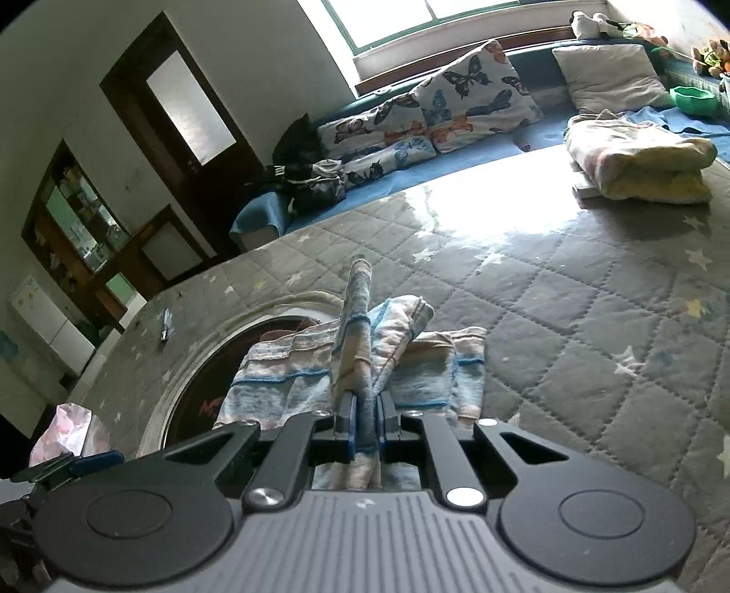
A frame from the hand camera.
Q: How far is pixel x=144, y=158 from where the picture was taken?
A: ~2.06 meters
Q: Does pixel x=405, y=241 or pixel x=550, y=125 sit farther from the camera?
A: pixel x=550, y=125
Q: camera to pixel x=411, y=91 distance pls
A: ~1.42 meters
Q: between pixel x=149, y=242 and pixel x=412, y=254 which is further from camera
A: pixel x=149, y=242
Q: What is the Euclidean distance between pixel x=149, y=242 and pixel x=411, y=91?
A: ~2.58 meters
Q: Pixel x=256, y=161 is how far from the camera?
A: ~2.03 meters
